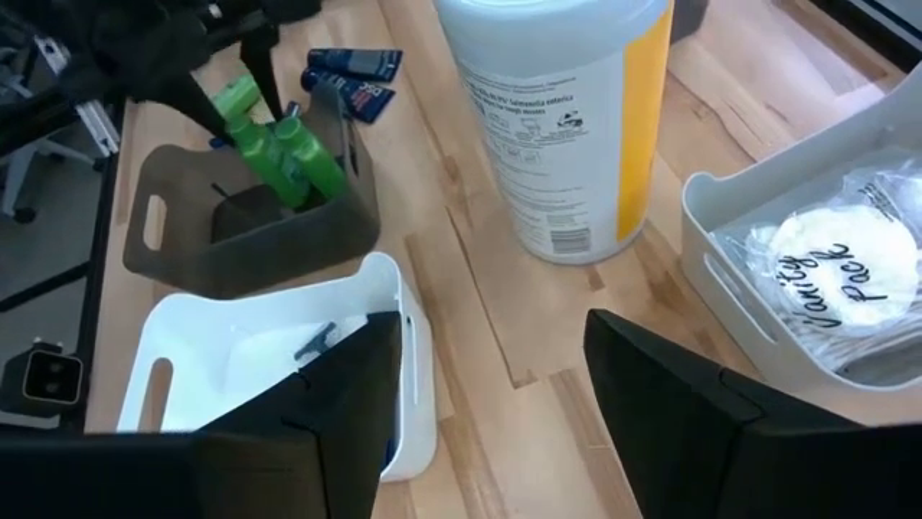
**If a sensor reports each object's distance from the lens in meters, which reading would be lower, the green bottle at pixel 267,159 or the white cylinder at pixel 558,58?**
The white cylinder.

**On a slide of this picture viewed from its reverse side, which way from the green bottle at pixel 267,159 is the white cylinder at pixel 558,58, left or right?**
Left.

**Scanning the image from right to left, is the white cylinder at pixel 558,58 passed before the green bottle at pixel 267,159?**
Yes.

